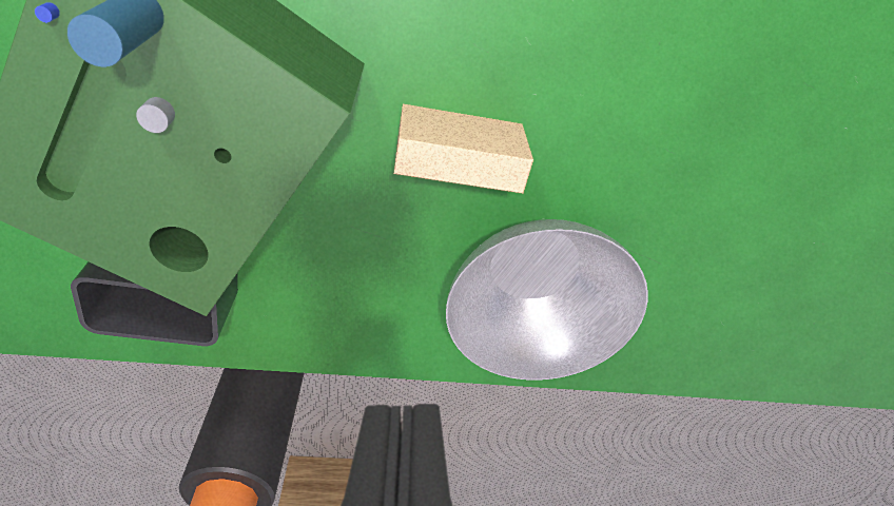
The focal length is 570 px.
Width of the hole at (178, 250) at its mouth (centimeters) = 3.1
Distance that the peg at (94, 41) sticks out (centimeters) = 4.1
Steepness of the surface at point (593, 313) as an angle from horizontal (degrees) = 52
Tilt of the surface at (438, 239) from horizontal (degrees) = 0
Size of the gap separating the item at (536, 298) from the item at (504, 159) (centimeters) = 2.5
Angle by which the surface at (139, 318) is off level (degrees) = 90
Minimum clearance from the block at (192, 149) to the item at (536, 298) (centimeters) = 11.1
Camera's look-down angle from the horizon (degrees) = 54
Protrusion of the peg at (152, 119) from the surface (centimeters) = 0.9
